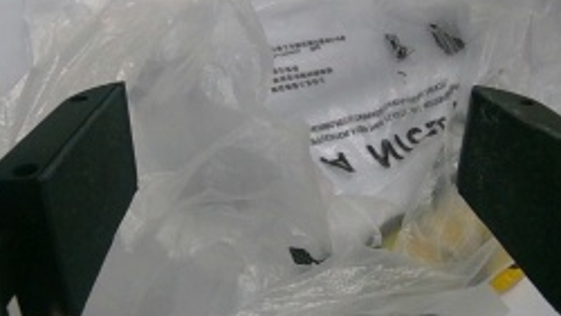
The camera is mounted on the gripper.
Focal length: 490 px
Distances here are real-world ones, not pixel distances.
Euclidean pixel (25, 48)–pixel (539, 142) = 21.4 centimeters
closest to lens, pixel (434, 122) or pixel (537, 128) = pixel (537, 128)
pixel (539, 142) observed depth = 8.6 centimeters
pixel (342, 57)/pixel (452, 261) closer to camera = pixel (452, 261)
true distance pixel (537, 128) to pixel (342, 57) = 15.8 centimeters
